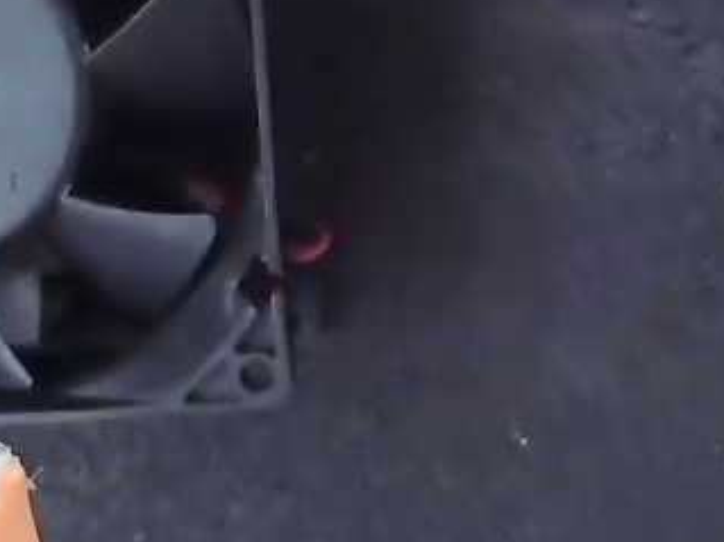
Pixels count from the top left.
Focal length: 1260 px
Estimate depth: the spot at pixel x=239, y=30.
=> 16.3 cm
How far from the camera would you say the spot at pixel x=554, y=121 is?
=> 18.9 cm
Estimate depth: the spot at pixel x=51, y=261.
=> 17.2 cm
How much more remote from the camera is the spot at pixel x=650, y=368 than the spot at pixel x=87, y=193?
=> 2.7 cm
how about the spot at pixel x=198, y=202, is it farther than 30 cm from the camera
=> No
